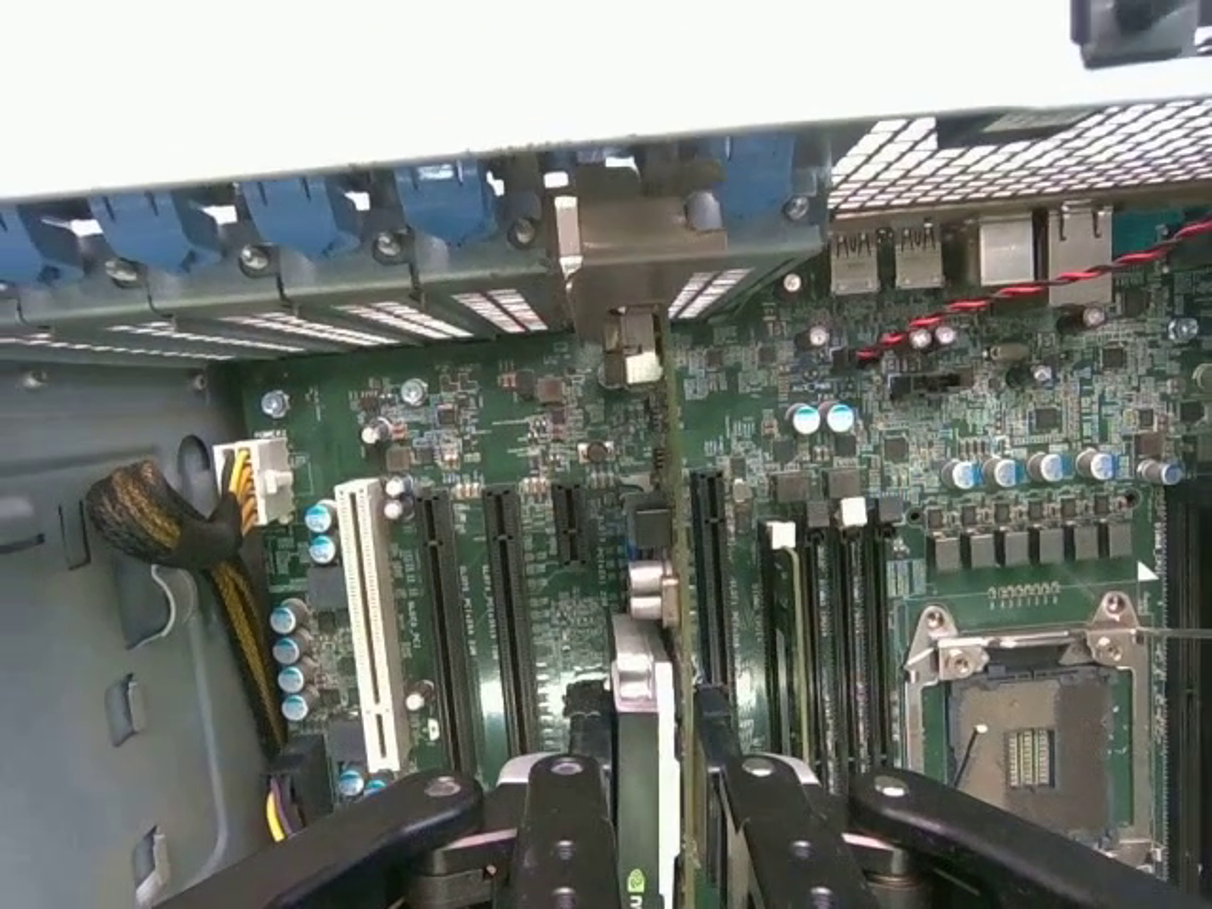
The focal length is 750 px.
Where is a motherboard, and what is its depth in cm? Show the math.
Pixel: (911, 538)
Opposite edges: (292, 492), (1165, 559)
Span in the image = √((1165 - 292)² + (559 - 492)²) = 876 px
Physical span ≈ 26.6 cm
Distance from the camera = focal length × physical span / span in the image = 750 × 26.6 / 876 = 22.8 cm
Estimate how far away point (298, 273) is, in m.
0.111
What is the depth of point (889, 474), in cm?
22.3
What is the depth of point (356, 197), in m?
0.106
